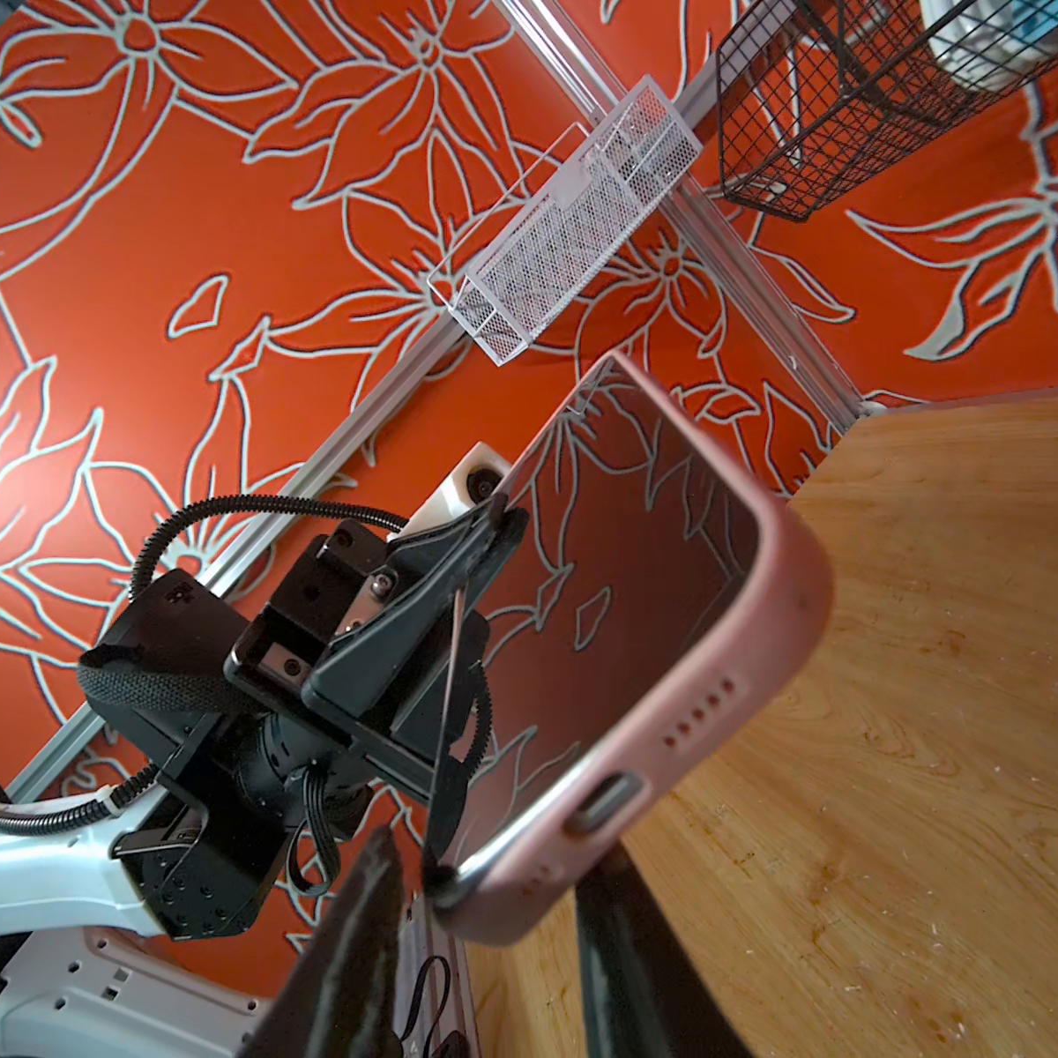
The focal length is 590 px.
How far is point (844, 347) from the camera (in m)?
0.711
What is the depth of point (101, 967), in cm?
35.1
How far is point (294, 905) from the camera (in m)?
0.698
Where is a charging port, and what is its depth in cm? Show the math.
Location: (604, 803)
Opposite edges: (572, 833), (634, 775)
Size in pixels = √((634 − 572)² + (833 − 775)²) = 85 px
Physical size ≈ 1.0 cm
Distance = focal length × physical size ÷ size in pixels = 590 × 1.0 ÷ 85 = 6.9 cm
